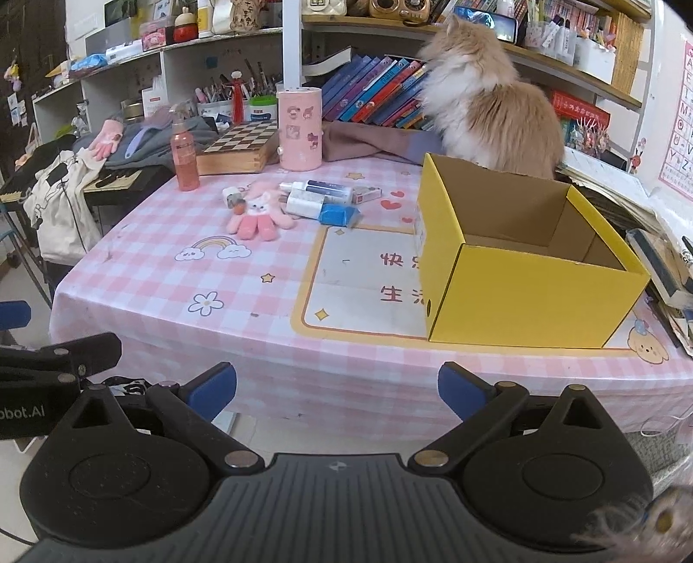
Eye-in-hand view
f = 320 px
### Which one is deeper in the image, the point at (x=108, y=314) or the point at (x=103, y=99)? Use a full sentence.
Between the point at (x=103, y=99) and the point at (x=108, y=314), the object deeper in the scene is the point at (x=103, y=99).

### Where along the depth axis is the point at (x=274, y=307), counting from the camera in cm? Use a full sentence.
The z-distance from the camera to the point at (x=274, y=307) is 34.1 centimeters.

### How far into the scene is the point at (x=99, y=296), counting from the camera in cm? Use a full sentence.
The distance from the camera to the point at (x=99, y=296) comes out to 34.2 centimeters.

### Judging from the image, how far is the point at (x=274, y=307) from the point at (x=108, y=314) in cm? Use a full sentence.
The point at (x=274, y=307) and the point at (x=108, y=314) sit about 22.4 centimeters from each other.

